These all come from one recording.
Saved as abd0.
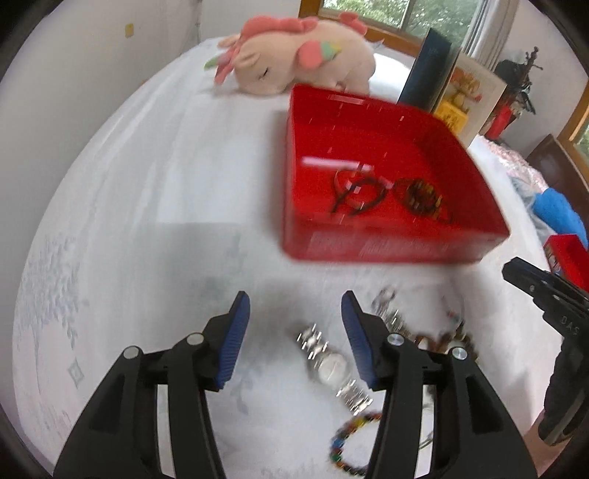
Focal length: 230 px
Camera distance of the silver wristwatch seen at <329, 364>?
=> 15.6 cm
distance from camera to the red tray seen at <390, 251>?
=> 18.1 cm
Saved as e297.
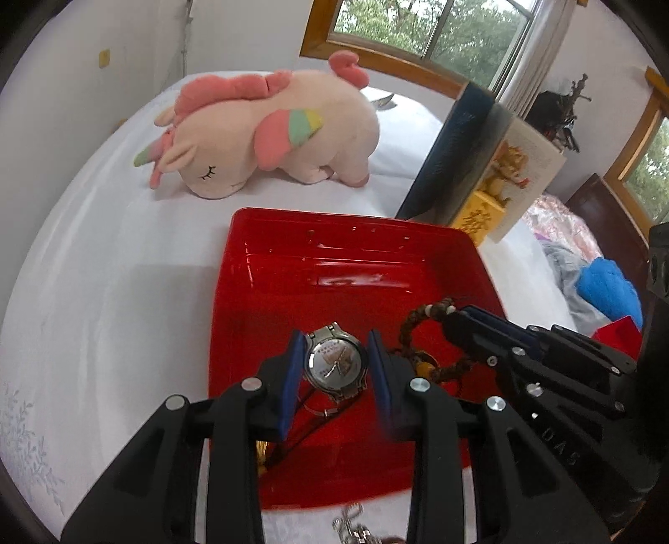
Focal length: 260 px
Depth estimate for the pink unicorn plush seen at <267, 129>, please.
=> 22.6 cm
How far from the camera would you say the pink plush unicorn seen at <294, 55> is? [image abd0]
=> 26.7 cm
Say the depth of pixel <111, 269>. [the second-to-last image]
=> 17.1 cm
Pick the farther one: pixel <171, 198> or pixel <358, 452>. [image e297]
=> pixel <171, 198>
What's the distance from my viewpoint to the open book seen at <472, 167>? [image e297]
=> 25.0 cm
